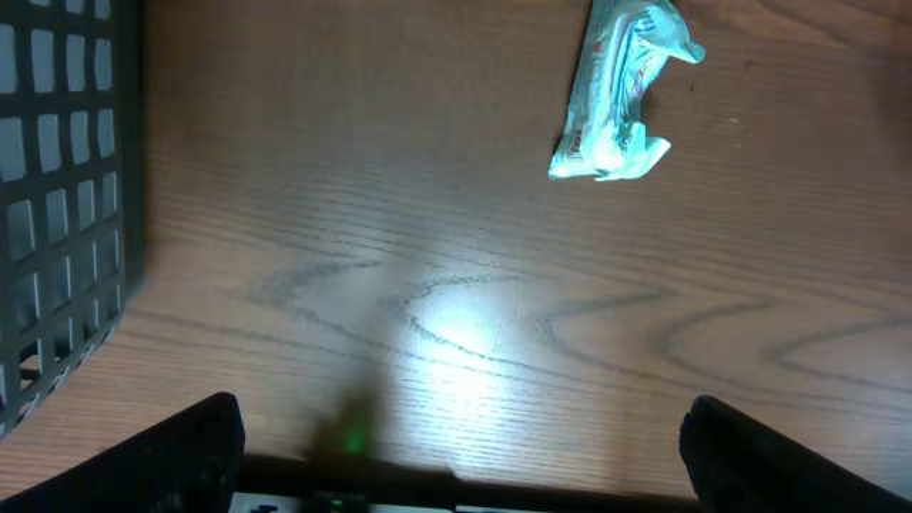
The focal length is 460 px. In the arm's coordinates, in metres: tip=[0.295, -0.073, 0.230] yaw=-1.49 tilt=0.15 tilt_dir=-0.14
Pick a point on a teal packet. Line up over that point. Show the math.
Teal packet: at (637, 34)
Where the gripper would land: (447, 200)
Gap right in the picture ≈ 0.100 m
Gap up in the picture ≈ 0.101 m
Picture right, in the arm's axes = (cos(yaw), sin(yaw)) = (cos(-1.49), sin(-1.49)) = (0.081, -0.997)
Picture up, in the arm's axes = (-sin(yaw), cos(yaw)) = (0.997, 0.081)
Move = gap right × picture right + gap up × picture up = 0.100 × (0.081, -0.997) + 0.101 × (0.997, 0.081) = (0.109, -0.092) m
Target = tip + move = (0.295, -0.073) + (0.109, -0.092) = (0.404, -0.165) m
Distance to move = √(0.109² + (-0.092)²) = 0.143 m
Lined up already (within 0.02 m)? 0.143 ≥ 0.02, so no
